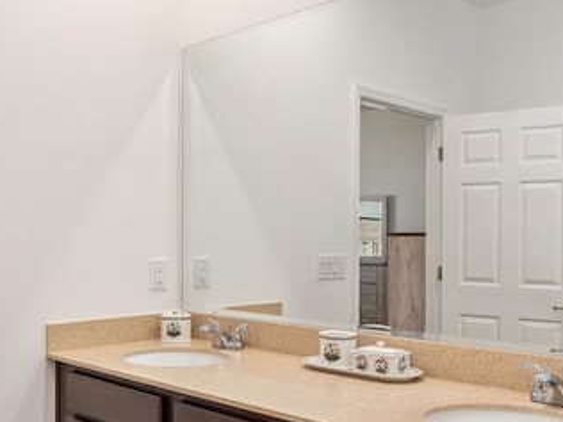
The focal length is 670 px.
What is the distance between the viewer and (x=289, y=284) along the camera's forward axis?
231 cm

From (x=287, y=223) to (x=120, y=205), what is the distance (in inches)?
24.1

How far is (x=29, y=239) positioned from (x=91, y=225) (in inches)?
8.8

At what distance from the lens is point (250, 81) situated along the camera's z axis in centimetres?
247

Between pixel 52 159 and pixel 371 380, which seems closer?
pixel 371 380

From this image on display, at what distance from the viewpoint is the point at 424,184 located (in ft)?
6.37

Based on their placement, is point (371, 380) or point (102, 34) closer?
point (371, 380)

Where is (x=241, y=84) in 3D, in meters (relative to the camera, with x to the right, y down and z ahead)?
(-0.15, -0.47, 2.50)

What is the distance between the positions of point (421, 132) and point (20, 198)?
4.23 feet

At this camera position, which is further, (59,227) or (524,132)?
(59,227)

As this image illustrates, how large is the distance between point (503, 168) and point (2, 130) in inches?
60.3

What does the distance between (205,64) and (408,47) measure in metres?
0.90

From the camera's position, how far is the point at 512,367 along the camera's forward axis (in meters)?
1.65

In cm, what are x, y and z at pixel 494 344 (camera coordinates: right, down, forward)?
(57, 35, 173)

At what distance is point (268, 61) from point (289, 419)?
4.51 feet

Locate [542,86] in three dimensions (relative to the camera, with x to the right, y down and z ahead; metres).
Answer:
(0.67, -0.32, 1.69)

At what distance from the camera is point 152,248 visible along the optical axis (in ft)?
8.29

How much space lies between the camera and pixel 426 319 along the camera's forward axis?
188cm

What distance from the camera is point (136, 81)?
98.1 inches

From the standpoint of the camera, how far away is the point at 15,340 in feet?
7.08

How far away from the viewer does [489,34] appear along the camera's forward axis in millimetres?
1781
